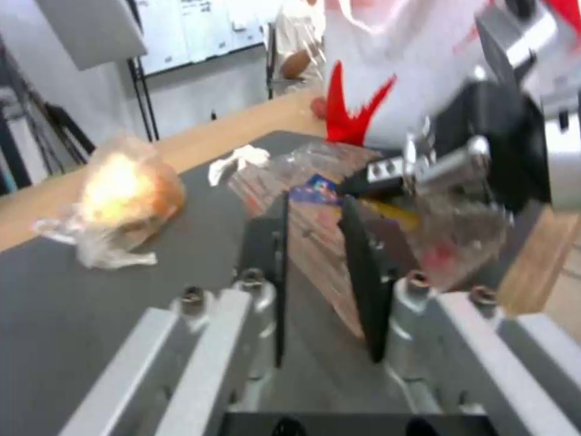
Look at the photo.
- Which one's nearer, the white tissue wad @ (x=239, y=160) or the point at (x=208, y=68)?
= white tissue wad @ (x=239, y=160)
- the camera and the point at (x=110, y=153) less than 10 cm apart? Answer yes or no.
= No
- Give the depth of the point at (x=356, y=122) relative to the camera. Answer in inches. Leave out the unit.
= 14.7
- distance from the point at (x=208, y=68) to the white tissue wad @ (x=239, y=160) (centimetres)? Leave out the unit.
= 275.5
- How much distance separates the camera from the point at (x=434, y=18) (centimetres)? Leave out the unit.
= 26.1
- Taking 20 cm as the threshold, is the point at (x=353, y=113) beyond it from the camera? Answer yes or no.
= Yes
